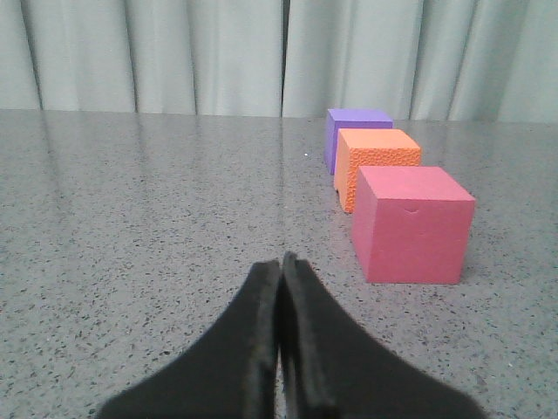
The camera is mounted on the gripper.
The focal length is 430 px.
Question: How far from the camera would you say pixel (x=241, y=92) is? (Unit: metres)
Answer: 0.704 m

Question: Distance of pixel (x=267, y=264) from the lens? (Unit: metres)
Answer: 0.116 m

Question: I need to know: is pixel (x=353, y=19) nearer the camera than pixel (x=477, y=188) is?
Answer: no

